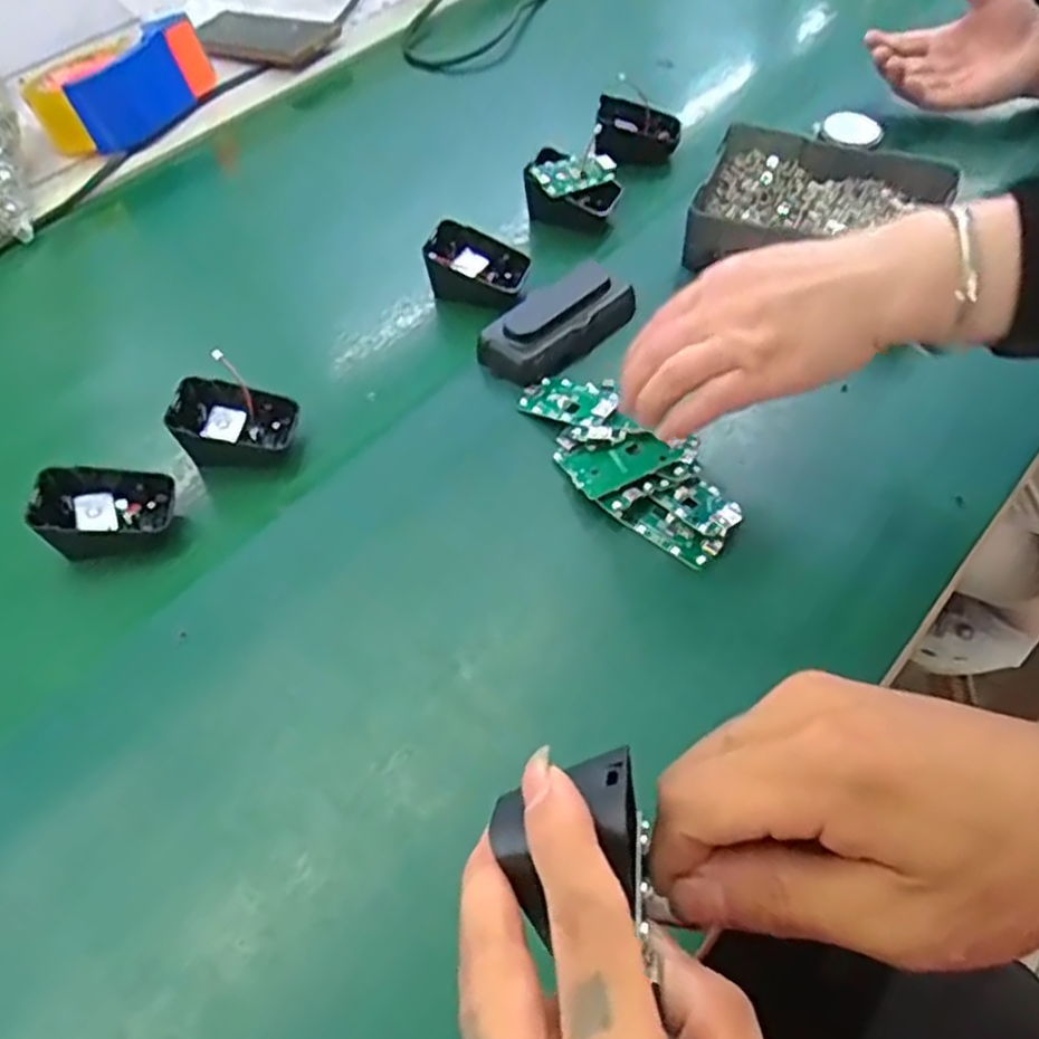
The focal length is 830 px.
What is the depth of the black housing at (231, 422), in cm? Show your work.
Edges: (163, 420), (298, 420)
True span: about 7.9 cm
Span in the image = 298 - 163 = 135 px
Distance from the camera = focal length * true span / span in the image = 830 * 7.9 / 135 = 48.6 cm
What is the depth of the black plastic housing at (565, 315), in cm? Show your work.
Edges: (497, 376), (621, 282)
True span: about 9.7 cm
Span in the image = sqrt((621 - 497)^2 + (376 - 282)^2) = 156 px
Distance from the camera = focal length * true span / span in the image = 830 * 9.7 / 156 = 51.6 cm
